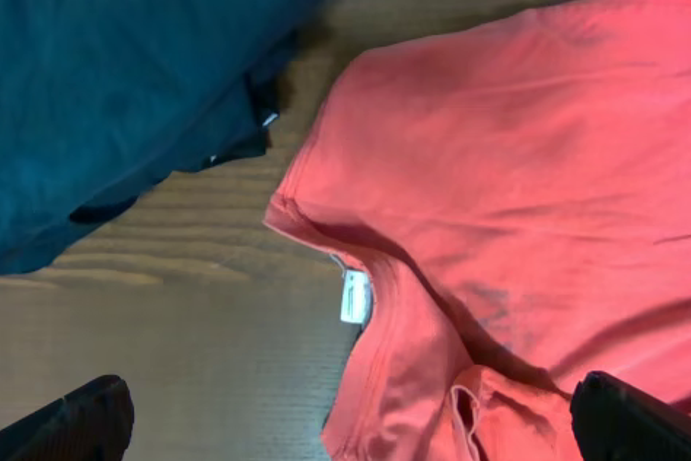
Query: Which direction, left or right, would a camera pan that heads away from the navy garment located at [79, 78]?
Result: right
Query: If only the right half of the picture were blacked out, would the red-orange shirt located at [551, 171] be mostly blacked out too?
Result: yes
Query: Which side of the navy garment located at [79, 78] do I nudge, left or right, so it ends up closer to the middle of the image?
Result: left
Query: I want a half-size crop that includes the part of the red-orange shirt located at [551, 171]. Which half do I discard, left or right?
Result: left
